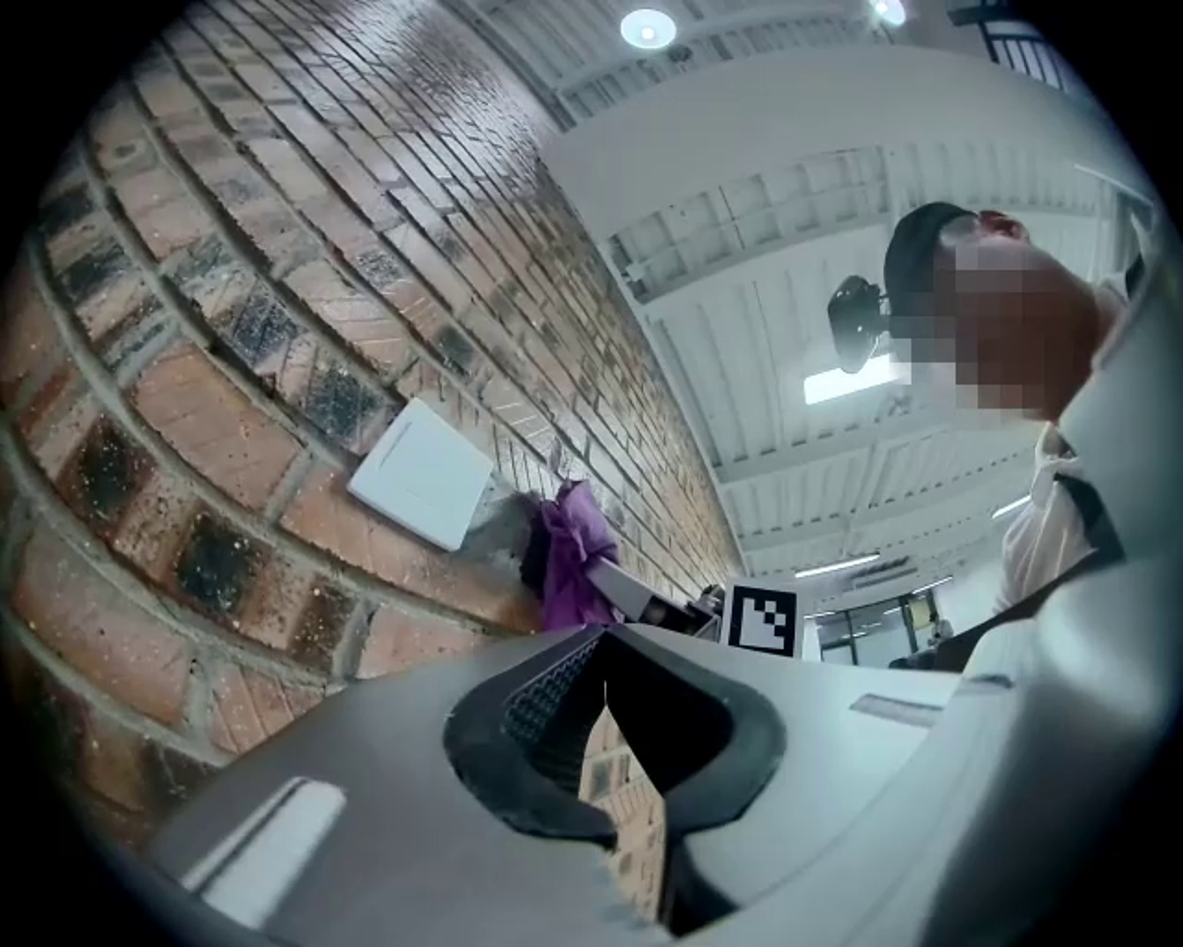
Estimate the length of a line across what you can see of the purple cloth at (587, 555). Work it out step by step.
Physical size ≈ 6.7 cm
Endpoints: (549, 555), (618, 555)
Size in pixels = 618 - 549 = 69 px
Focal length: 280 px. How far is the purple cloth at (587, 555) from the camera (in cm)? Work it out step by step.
Distance = focal length × physical size / size in pixels = 280 × 6.7 / 69 = 27.2 cm
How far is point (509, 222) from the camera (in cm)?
38.4
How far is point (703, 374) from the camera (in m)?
1.546
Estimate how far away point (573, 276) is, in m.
0.568
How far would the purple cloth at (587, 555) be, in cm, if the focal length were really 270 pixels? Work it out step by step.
Distance = focal length × physical size / size in pixels = 270 × 6.7 / 69 = 26.2 cm
